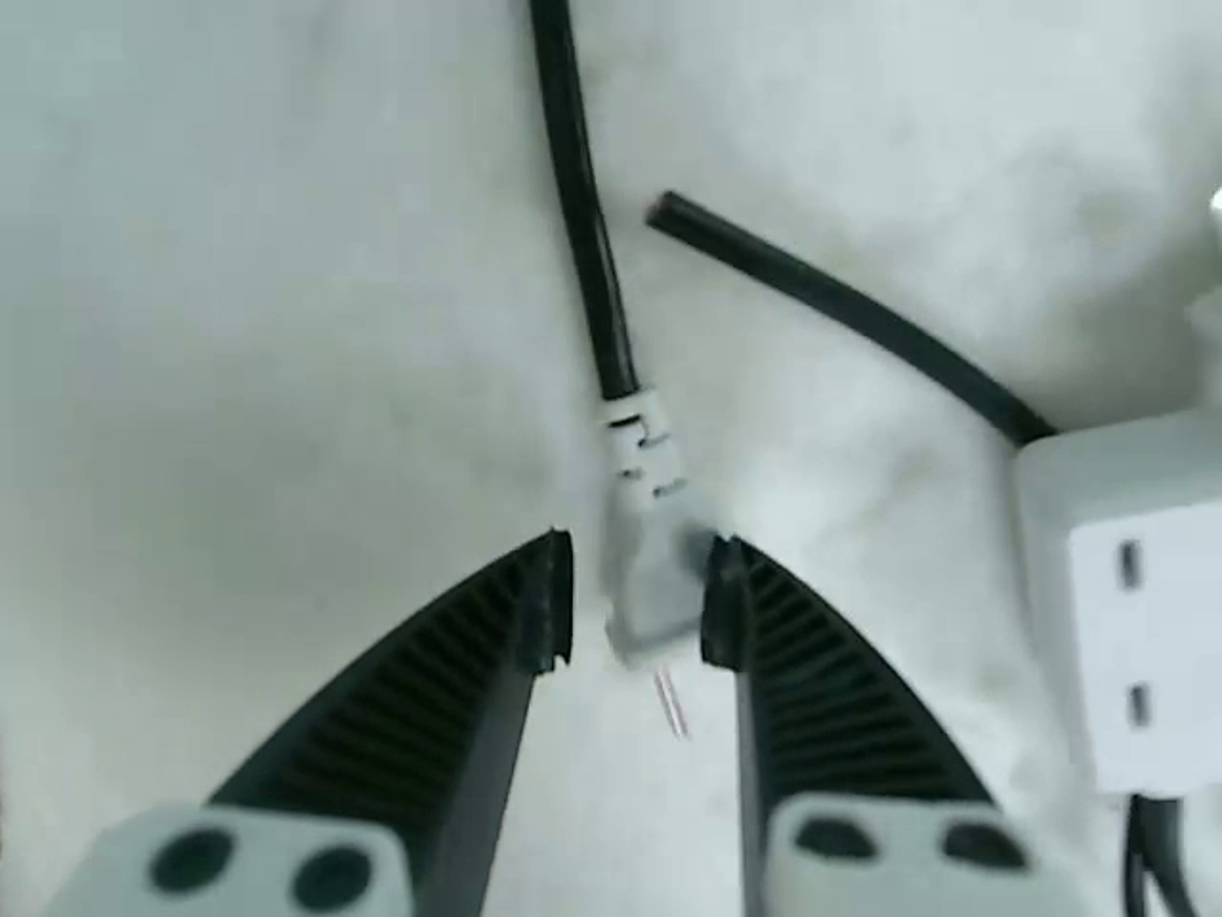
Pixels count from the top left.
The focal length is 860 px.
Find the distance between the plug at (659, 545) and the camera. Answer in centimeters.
12.5

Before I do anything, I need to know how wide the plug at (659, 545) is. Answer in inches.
0.5

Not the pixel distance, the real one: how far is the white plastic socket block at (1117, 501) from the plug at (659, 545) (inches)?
2.3

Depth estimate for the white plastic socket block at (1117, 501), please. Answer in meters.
0.098

